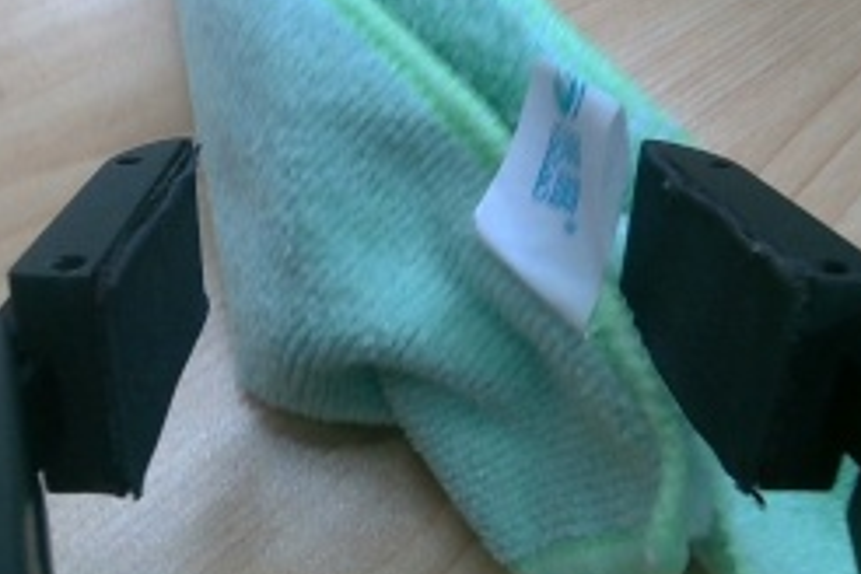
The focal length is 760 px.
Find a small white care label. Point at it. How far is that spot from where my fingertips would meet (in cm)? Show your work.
Where the fingertips would meet: pixel (435, 220), depth ≈ 11.2 cm
Small white care label: pixel (551, 204), depth ≈ 9.9 cm
Ahead = object depth - fingertip depth = 9.9 - 11.2 = -1.3 cm
Right of the fingertips ≈ 1.4 cm
Down from the fingertips ≈ -0.2 cm
Distance = sqrt(ahead^2 + right^2 + down^2) = sqrt((-1.3)^2 + 1.4^2 + (-0.2)^2) = 1.9 cm
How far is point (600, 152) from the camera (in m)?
0.09
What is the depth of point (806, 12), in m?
0.22
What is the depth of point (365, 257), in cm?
13.3
